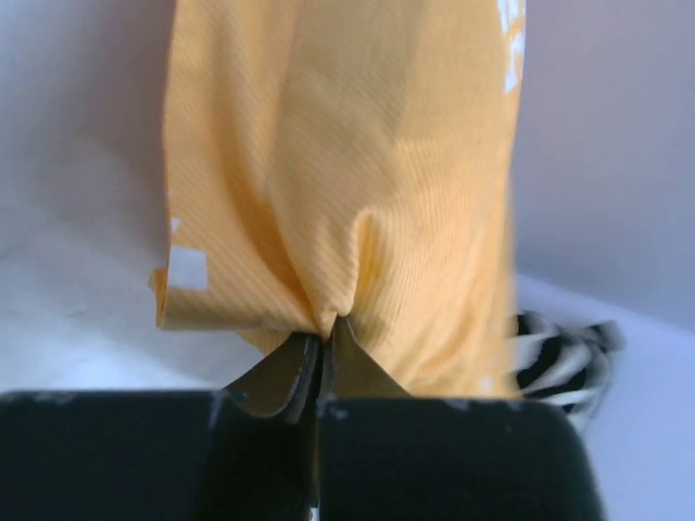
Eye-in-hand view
Can you tell me whether the point at (25, 375) or the point at (572, 287) is closer to the camera? Answer in a sentence.
Pretty sure it's the point at (25, 375).

Let me know the depth of the point at (134, 165). Use centimetres. Tell me briefly.
21.8 cm or so.

Depth of the point at (84, 277) from the viewer in centimetres? Answer in a sentence.
The depth is 21.7 cm.

is the point at (588, 52) more distant from the lens than the point at (588, 428)
no

Distance of the point at (124, 71) from the lens in centimetres? Tell me briefly.
19.9 cm or so.

How much distance lies between the point at (124, 71) and the point at (572, 287), point to point in centimetres? Tell me briefly.
~90.4 cm

